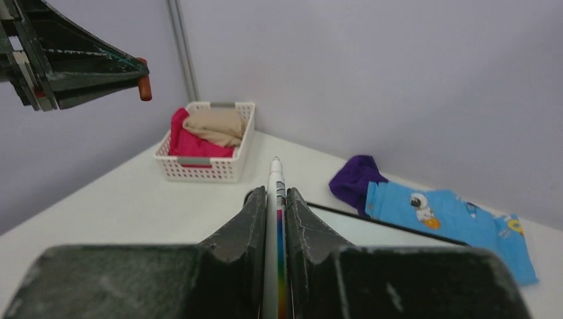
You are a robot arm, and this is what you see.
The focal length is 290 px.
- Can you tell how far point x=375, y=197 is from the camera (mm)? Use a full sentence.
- From the viewpoint of this photo, point x=375, y=197 is 593 mm away.
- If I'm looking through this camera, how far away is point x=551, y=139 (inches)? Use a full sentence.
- Relative to the camera, point x=551, y=139 sits at a depth of 20.5 in.
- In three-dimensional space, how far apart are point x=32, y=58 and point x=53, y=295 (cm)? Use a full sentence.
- The straight-line distance between point x=32, y=58 and point x=53, y=295 is 25.6 cm.
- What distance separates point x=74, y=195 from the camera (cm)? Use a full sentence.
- The estimated depth of point x=74, y=195 from the camera is 69.3 cm.
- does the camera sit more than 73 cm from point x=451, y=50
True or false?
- False.
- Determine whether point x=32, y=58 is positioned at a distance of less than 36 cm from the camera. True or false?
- True.
